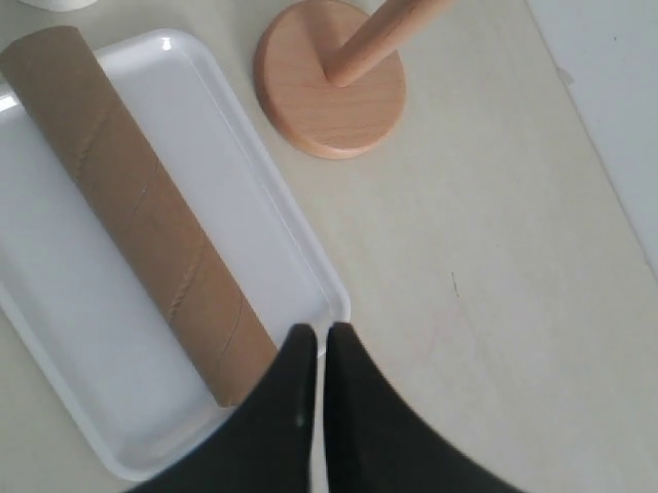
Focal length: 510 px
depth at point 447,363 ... 43.5 cm
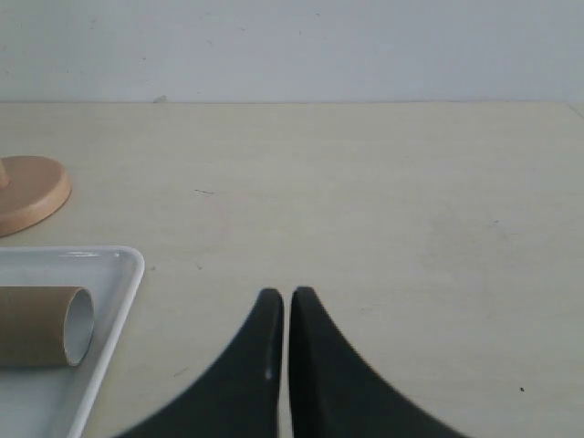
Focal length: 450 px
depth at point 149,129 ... 61.4 cm
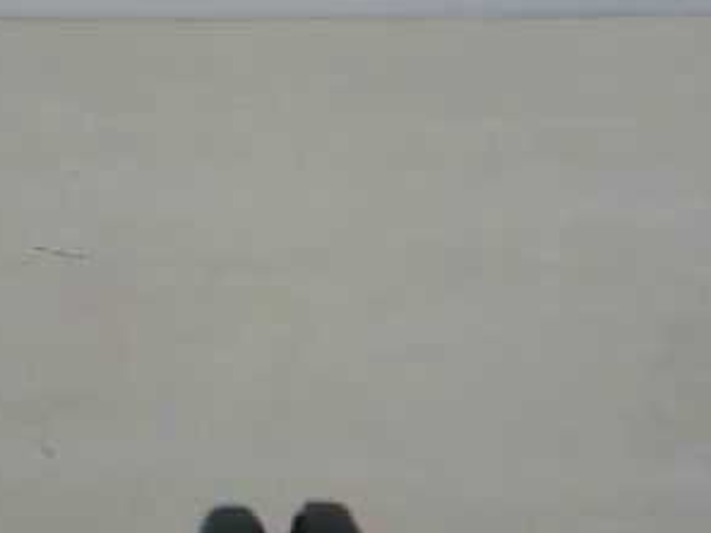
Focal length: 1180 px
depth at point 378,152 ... 55.0 cm
